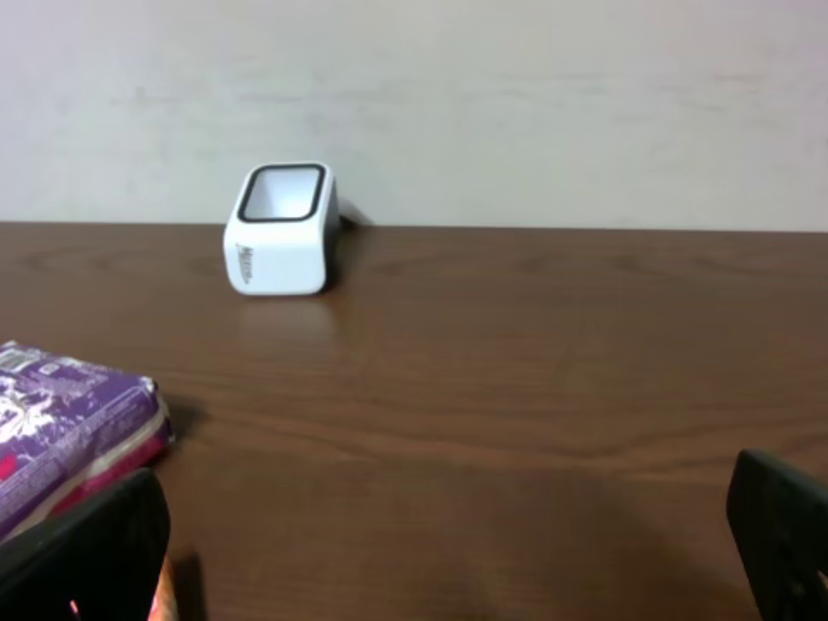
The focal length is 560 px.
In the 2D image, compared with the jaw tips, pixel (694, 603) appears lower.
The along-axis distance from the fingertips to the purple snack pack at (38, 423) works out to 15.7 cm.
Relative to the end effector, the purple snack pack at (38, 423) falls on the left.
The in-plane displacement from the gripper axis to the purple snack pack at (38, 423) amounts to 20.1 cm to the left and 9.8 cm down.
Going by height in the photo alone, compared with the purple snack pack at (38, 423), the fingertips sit lower.
